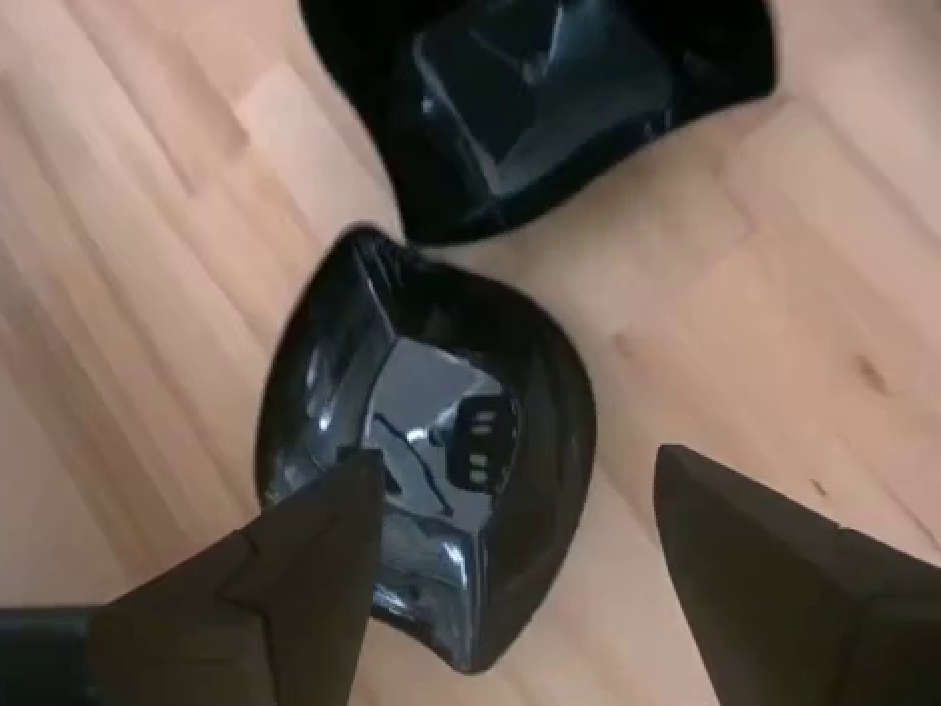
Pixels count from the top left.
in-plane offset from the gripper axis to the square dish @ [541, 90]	10 mm to the right / 64 mm up.
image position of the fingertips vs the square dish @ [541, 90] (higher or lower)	Lower.
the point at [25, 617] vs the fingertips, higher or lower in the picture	Lower.
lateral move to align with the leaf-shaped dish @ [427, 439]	19 mm to the left.
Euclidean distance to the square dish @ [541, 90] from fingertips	109 mm.
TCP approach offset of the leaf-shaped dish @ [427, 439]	44 mm.
